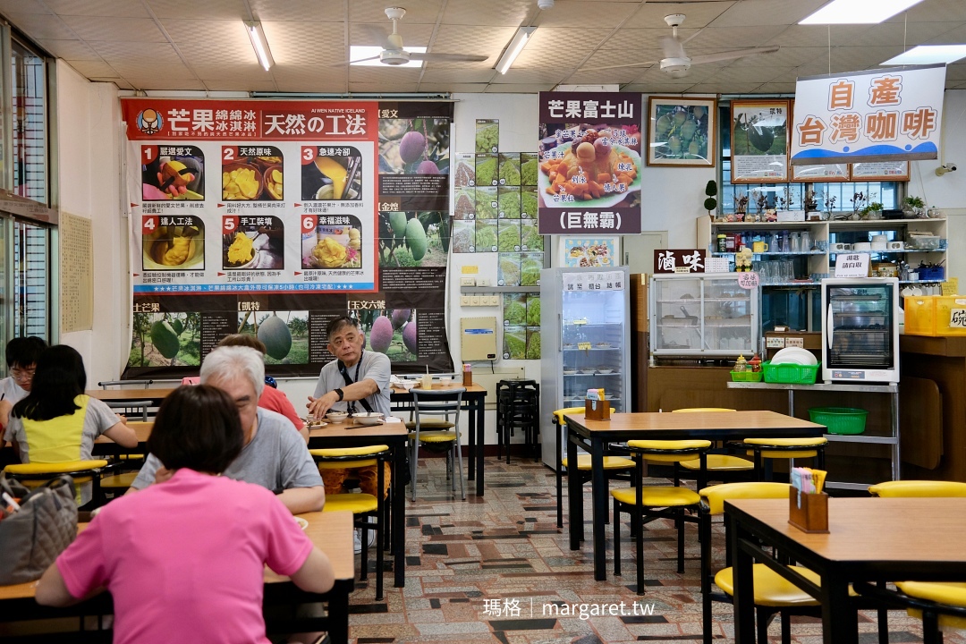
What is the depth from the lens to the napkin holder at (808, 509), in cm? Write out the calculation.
Edge pixels: (790, 485), (828, 532)
Physical size parallel to the image plane: about 17.8 cm
Apparent size = sqrt((828 - 790)^2 + (532 - 485)^2) = 60 px
Focal length: about 840 px
Distance = focal length * physical size / apparent size = 840 * 17.8 / 60 = 249.2 cm
